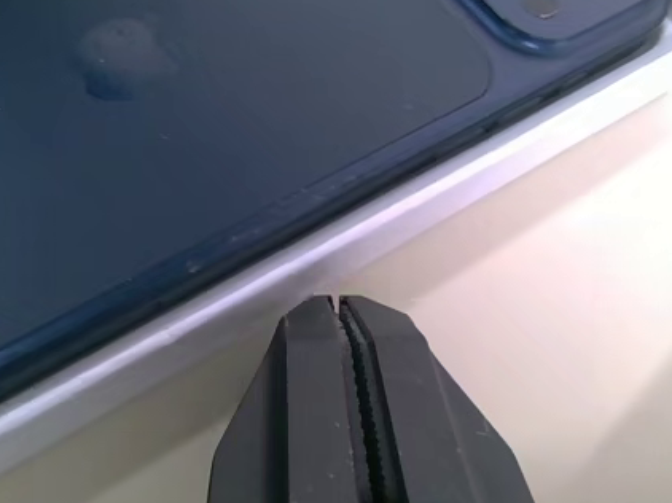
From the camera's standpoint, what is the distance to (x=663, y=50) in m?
0.128

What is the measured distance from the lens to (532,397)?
0.112 metres

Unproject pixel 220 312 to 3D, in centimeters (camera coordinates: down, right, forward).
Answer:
(0.9, -1.6, 8.7)

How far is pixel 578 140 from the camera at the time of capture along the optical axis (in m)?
0.135

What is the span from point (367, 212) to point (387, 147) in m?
0.011

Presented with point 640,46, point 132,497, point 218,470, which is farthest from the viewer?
point 640,46

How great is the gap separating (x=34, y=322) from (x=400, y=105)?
0.211 ft

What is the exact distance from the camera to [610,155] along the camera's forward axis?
14.1cm

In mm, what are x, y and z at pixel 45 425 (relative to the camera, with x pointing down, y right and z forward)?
(24, -40, 82)

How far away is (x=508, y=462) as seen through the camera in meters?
0.065

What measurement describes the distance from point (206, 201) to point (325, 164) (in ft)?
0.062

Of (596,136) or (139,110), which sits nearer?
(139,110)

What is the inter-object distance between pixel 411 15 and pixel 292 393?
7.6cm

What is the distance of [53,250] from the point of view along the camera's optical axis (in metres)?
0.084

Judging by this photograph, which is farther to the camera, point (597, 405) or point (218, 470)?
point (597, 405)

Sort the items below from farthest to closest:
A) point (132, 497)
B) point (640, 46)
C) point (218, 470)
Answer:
point (640, 46), point (132, 497), point (218, 470)

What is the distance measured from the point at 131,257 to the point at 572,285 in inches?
3.30

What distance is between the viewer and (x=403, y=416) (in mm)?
65

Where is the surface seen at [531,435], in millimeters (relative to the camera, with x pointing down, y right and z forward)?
(31, 33, 109)

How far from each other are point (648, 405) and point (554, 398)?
0.70 inches

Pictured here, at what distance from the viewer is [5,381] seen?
0.248 ft

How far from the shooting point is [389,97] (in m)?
0.103
